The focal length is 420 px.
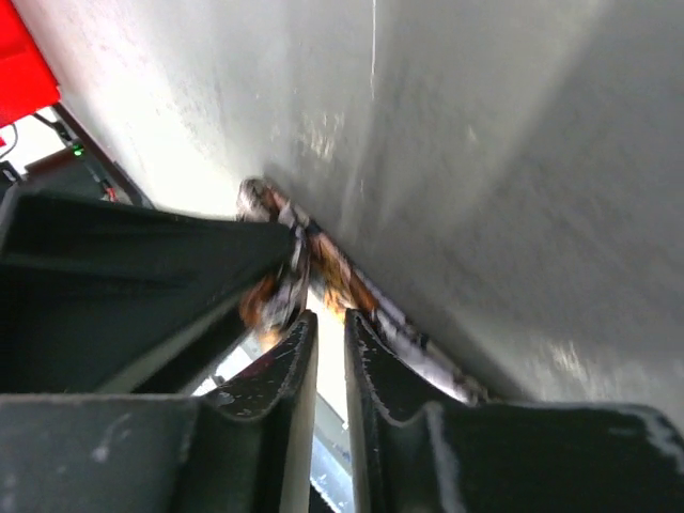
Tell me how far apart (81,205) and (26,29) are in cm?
34.6

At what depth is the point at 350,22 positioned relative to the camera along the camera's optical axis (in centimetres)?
8.3

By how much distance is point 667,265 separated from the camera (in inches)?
2.50

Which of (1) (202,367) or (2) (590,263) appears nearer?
(2) (590,263)

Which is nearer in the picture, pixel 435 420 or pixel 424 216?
pixel 435 420

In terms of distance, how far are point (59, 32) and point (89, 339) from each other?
10.54 inches

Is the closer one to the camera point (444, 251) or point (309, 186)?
point (444, 251)

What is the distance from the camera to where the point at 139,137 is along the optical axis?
0.901ft

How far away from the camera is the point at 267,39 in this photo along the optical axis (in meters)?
0.107

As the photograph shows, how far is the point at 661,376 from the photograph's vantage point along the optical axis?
0.249 ft

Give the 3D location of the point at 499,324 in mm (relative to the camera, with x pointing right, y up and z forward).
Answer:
(39, -16, 103)

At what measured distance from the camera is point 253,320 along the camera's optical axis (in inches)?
5.75

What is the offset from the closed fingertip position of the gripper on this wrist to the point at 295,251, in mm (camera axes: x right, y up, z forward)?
(-12, 23, -5)

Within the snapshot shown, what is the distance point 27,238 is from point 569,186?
0.130 meters

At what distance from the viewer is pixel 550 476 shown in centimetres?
3.1

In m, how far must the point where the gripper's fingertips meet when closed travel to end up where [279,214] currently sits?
0.043

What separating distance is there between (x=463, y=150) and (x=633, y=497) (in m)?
0.063

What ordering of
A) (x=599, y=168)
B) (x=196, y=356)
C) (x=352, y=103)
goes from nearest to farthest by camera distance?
(x=599, y=168) → (x=352, y=103) → (x=196, y=356)

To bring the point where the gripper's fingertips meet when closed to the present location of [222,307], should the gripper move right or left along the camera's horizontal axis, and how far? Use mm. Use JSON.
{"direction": "left", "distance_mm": 32}

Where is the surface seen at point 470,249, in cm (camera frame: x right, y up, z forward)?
(2.9, 0.2, 9.5)

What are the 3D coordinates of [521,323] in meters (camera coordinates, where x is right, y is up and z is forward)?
(0.042, -0.015, 0.097)

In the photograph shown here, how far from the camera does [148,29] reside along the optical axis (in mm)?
161

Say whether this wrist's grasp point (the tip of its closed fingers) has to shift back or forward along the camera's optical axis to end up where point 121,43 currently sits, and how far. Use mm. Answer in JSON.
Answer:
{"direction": "forward", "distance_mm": 45}

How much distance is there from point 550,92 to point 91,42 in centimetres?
25.9

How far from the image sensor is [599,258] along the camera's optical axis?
72mm

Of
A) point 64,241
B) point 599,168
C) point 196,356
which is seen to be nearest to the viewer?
point 599,168

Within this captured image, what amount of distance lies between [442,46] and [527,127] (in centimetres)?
2.0
